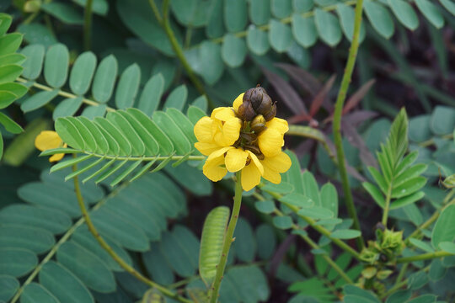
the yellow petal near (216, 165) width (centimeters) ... 1.5
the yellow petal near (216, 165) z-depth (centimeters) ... 51.6
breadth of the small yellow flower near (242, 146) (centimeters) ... 7.0
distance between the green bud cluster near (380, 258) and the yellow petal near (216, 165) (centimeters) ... 21.7
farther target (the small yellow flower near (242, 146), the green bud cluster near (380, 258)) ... green bud cluster
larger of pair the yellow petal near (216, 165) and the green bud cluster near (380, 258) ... green bud cluster
